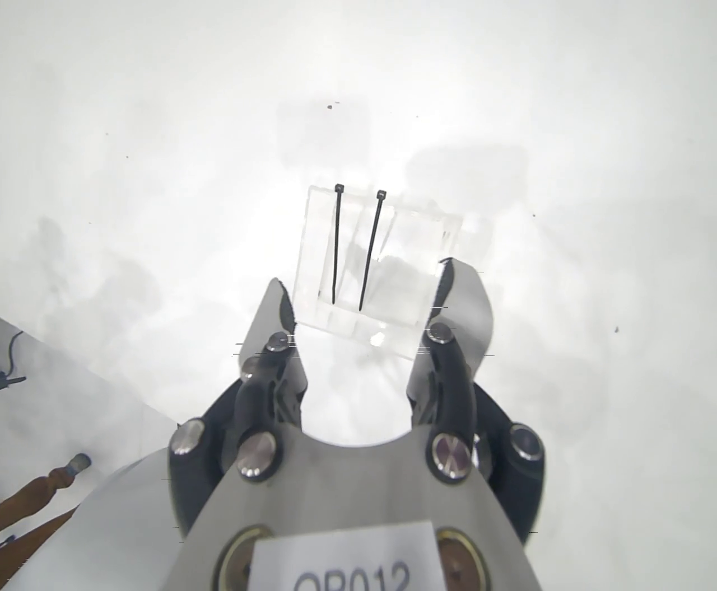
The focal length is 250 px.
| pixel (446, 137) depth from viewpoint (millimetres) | 161 |
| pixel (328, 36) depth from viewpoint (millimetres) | 163 |
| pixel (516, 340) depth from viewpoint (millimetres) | 182 |
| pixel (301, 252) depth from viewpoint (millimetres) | 206 |
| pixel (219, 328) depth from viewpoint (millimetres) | 248 |
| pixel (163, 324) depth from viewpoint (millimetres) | 266 |
